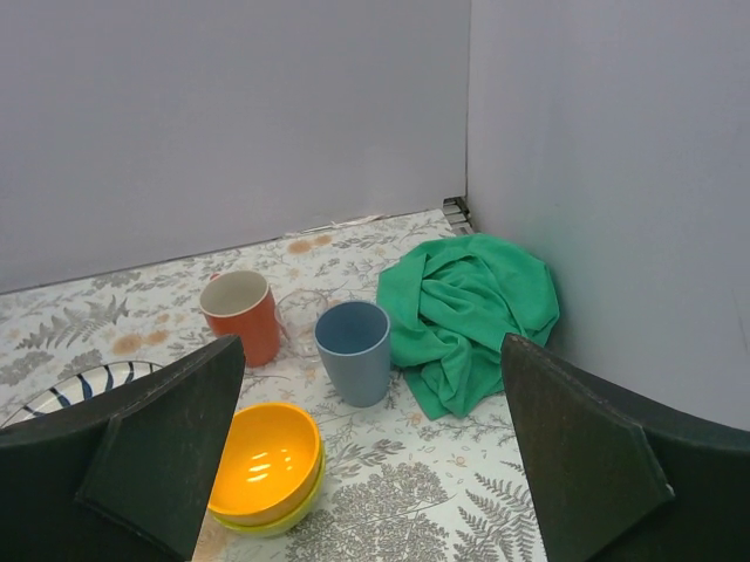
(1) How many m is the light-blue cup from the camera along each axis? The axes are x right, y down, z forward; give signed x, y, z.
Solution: (-0.024, 0.049, 0.505)
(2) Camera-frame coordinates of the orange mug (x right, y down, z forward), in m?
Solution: (-0.177, 0.019, 0.560)
